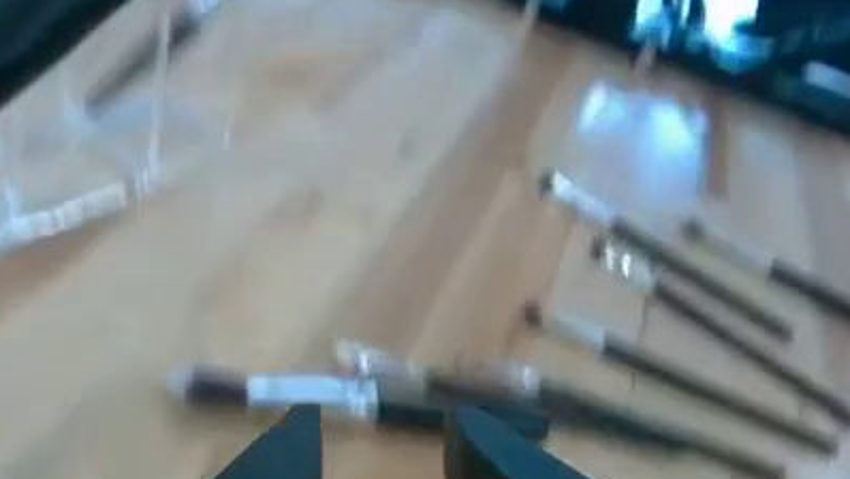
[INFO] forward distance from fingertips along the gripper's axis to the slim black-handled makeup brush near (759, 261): 28.9 cm
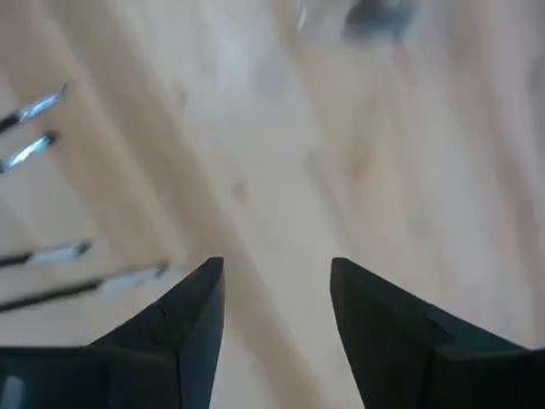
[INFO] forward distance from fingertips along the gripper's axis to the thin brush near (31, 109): 14.3 cm
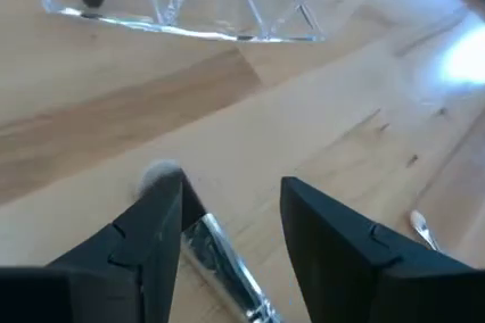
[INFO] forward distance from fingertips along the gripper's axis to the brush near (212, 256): 1.9 cm
